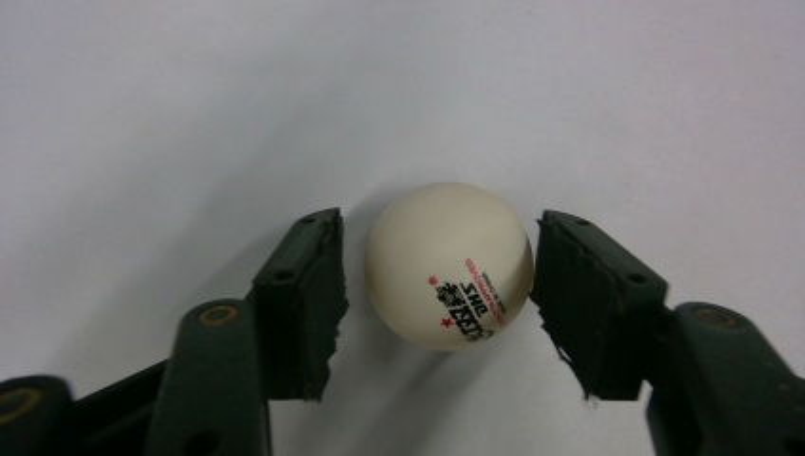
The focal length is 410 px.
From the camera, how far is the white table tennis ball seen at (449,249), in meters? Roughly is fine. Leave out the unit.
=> 0.08
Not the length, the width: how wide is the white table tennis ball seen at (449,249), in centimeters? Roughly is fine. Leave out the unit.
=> 4
